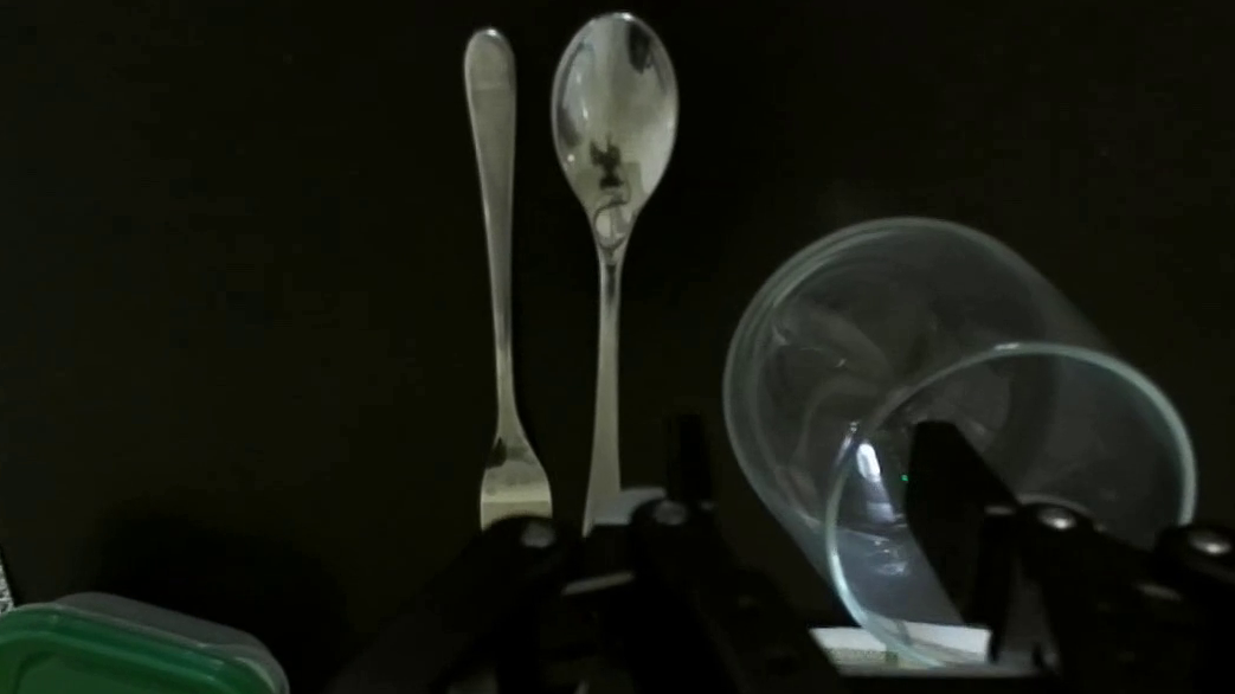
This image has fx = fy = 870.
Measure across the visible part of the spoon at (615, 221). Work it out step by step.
Actual size ≈ 14.2 cm
Endpoints: (615, 13), (615, 497)
Apparent size = 497 − 13 = 484 px
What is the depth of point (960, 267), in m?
0.242
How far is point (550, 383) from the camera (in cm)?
26.3
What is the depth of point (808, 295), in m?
0.244
